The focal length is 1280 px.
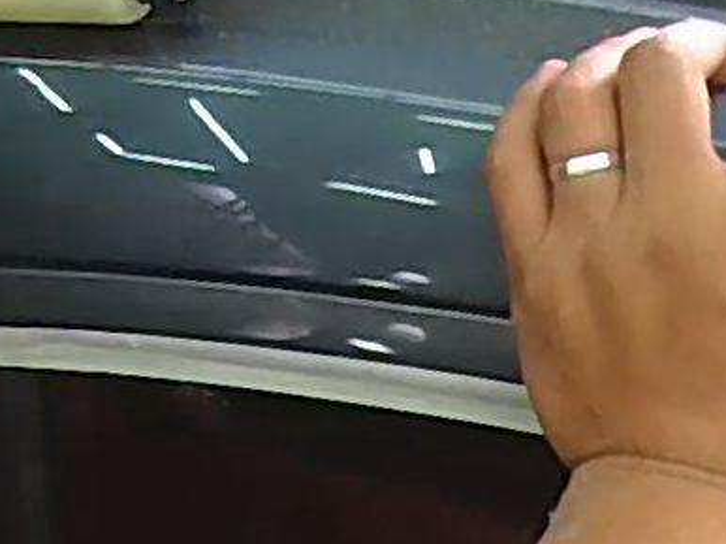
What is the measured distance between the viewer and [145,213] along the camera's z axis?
0.44 m

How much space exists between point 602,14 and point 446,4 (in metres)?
0.05

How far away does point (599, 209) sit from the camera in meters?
0.36

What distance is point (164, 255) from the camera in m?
0.44

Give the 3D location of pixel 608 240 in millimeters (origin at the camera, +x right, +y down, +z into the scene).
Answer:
(67, -9, 355)

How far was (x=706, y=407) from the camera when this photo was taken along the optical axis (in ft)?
1.15

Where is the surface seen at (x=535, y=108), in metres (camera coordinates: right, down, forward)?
(0.049, -0.047, 0.368)

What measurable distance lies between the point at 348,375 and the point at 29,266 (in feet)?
0.40

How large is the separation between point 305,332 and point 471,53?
4.34 inches

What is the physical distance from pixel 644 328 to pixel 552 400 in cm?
4.2

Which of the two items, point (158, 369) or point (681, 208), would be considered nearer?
point (681, 208)

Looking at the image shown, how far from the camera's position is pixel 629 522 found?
1.102 ft

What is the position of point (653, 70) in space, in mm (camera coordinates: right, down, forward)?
(78, -55, 350)

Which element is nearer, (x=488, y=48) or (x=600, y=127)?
(x=600, y=127)

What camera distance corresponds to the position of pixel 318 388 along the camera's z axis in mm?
441

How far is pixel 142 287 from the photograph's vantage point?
0.45 metres

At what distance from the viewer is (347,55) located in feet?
1.37

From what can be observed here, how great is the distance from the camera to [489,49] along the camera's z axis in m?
0.41

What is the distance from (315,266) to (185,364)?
0.192 feet

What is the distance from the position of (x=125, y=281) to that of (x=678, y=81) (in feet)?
0.66

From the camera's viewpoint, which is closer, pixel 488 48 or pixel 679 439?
pixel 679 439
